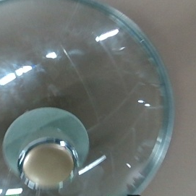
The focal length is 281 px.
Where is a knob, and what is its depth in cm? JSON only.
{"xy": [48, 163], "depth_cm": 21.8}
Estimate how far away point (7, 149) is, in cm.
24.2
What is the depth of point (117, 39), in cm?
24.0
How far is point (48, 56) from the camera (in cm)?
23.9
